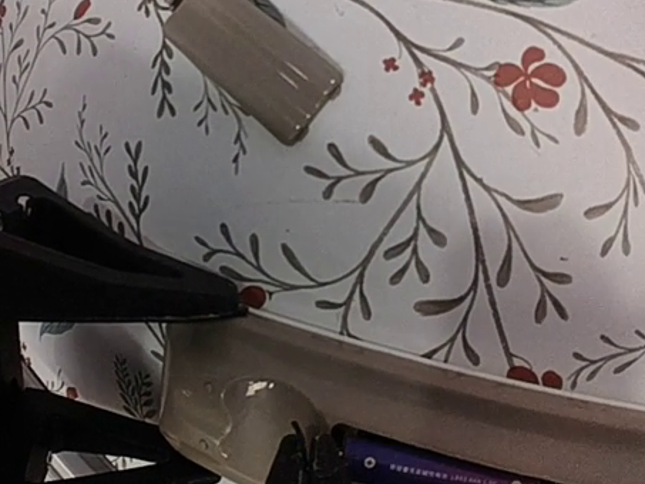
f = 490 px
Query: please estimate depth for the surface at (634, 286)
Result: 92 millimeters
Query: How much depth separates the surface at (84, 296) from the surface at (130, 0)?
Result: 51 millimeters
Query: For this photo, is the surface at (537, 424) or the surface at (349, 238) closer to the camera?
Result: the surface at (537, 424)
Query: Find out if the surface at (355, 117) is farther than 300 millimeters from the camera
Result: no
